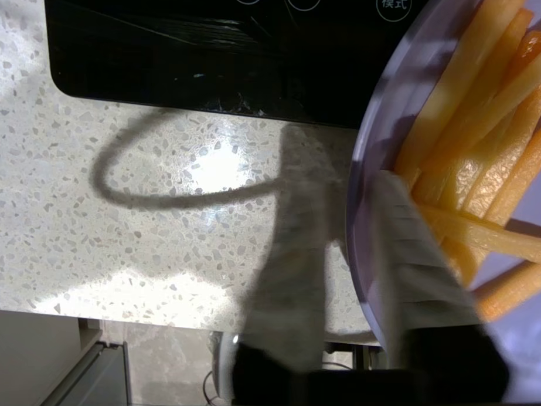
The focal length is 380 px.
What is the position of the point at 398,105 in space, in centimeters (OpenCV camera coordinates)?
(4.4, -3.3, 12.6)

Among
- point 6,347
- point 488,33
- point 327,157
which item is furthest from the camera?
point 6,347

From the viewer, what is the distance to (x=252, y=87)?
5.53 inches

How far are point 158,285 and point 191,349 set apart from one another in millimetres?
1147

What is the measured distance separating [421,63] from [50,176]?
0.151m

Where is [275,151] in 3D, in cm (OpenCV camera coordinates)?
(0.2, -2.1, 15.3)

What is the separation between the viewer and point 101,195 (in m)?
0.167

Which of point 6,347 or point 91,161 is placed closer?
point 91,161

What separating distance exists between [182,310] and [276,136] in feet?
0.300

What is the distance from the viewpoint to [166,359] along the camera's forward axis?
1255 mm

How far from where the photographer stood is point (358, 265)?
0.130 metres

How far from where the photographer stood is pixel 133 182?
0.536ft

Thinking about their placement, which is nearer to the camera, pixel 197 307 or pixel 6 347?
pixel 197 307

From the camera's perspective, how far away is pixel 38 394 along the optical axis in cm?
98.3

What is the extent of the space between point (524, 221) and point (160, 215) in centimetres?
15.0

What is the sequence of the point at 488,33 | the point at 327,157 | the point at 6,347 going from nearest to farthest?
the point at 488,33, the point at 327,157, the point at 6,347

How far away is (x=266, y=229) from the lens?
16.3 centimetres

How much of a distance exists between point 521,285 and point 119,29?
0.182 m

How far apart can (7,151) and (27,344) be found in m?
0.943

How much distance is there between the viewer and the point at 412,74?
12.2cm

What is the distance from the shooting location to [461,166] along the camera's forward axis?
129 mm

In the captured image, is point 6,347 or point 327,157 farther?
point 6,347

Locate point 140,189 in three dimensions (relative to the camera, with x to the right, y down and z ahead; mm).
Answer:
(-53, -5, 164)
